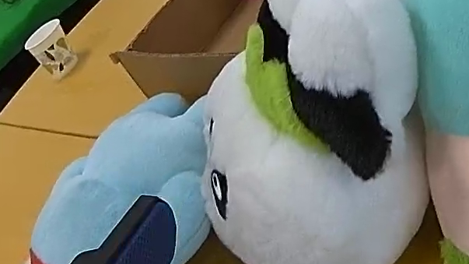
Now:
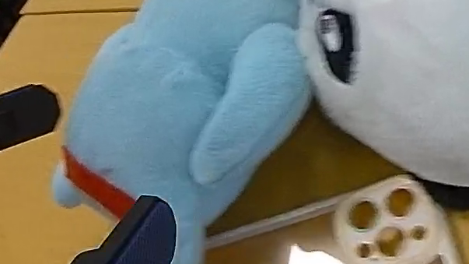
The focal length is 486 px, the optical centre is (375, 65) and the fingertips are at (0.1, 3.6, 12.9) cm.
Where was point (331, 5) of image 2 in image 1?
[216, 167]
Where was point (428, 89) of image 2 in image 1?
[269, 235]
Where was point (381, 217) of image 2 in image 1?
out of view
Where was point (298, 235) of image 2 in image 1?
out of view
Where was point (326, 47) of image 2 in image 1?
[216, 195]
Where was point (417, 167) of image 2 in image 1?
out of view
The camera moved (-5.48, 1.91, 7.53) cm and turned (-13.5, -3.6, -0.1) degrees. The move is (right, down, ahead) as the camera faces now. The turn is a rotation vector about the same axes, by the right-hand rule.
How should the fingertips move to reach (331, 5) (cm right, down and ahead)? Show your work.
In image 1: (216, 167)
Lens distortion: too large to triangulate
Depth ~ 19.8 cm
Right of the camera = (x - centre x) * depth / focal length = (331 - 375) * 19.8 / 486 = -1.8 cm
Down from the camera = (y - centre y) * depth / focal length = (5 - 65) * 19.8 / 486 = -2.4 cm
Offset = (right, down, depth) - fingertips = (-1.8, -2.4, 19.8) - (0.1, 3.6, 12.9) = (-1.9, -6.0, 6.9) cm
Between the fingers? no
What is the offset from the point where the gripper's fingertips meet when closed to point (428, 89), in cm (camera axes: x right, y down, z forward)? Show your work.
In image 1: (269, 235)
Lens distortion: significant, but it mostly cancels in the depth
With the camera's turn undone = (269, 235) rotated by (13.5, 3.6, 0.1) degrees = (305, 113)
Disparity in x = 305 - 428 = -123 px
Pixels from centre = 305 - 375 = -70 px
Depth = (focal length * move right - pixels from centre * move ahead) / disparity = (486 * (-5.48) - (-70) * 7.53) / (-123) = (-2663.28 - (-527.1)) / (-123) = -2136.18 / (-123) = 17.4 cm
Right of the camera = (x - centre x) * depth / focal length = (428 - 375) * 17.4 / 486 = 1.9 cm
Down from the camera = (y - centre y) * depth / focal length = (89 - 65) * 17.4 / 486 = 0.9 cm
Offset = (right, down, depth) - fingertips = (1.9, 0.9, 17.4) - (0.1, 3.6, 12.9) = (1.8, -2.7, 4.5) cm
Between the fingers? no
